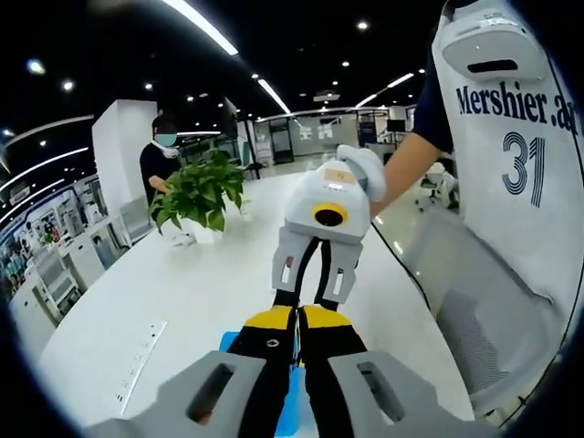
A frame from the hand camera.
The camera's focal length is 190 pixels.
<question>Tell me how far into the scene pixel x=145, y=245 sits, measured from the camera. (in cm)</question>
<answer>77.5 cm</answer>
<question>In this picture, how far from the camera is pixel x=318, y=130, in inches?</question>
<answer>215.5 in</answer>
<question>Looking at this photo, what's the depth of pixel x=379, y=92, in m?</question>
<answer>4.198 m</answer>
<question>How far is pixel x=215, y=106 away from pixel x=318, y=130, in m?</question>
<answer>3.144 m</answer>
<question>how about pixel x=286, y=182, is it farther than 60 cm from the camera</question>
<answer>Yes</answer>
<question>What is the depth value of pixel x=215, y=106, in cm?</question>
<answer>395.5 cm</answer>
